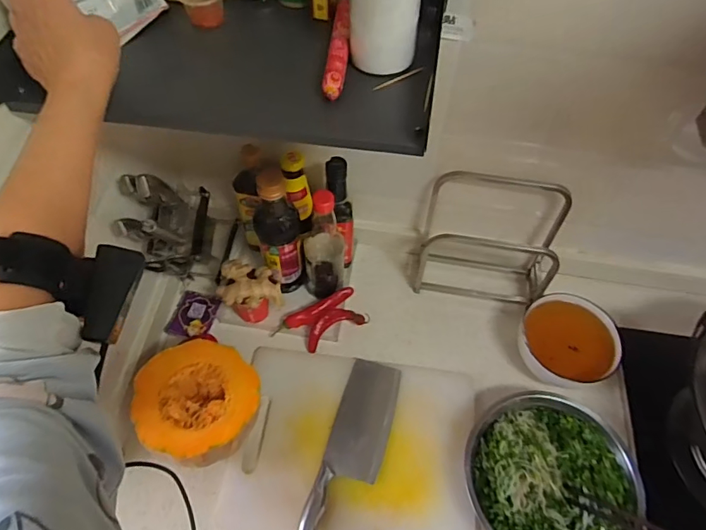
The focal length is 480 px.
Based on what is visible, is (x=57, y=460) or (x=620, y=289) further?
(x=620, y=289)

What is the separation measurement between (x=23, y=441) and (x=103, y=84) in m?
0.27

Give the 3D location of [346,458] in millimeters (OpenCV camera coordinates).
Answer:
(-11, 293, 716)

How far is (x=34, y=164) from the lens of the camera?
12.91 inches

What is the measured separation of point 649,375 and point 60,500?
86.3cm

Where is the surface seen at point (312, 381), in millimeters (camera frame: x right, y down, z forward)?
(-68, 195, 791)

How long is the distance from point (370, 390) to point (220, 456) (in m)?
0.26

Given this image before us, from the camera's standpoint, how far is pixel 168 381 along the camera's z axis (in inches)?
26.96

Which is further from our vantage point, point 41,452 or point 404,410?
point 404,410

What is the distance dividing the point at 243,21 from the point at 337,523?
67.4 centimetres

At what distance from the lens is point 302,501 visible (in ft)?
2.28

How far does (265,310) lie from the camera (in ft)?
2.73

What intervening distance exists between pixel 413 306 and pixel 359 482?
1.040 ft

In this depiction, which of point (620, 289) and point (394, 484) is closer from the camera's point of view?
point (394, 484)

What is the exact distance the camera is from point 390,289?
89.2cm

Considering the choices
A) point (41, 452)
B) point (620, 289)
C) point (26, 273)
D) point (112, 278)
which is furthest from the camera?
point (620, 289)

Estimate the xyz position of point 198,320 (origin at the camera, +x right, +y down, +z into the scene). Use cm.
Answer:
(-27.8, 10.0, 84.9)

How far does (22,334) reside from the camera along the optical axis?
0.926ft

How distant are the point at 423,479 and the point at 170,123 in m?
0.60

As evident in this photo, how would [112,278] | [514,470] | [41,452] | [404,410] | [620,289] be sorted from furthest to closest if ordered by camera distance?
[620,289] > [404,410] > [514,470] > [112,278] > [41,452]

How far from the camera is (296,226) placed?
765 millimetres

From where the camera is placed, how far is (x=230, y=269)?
0.78 metres

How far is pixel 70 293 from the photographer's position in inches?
12.68
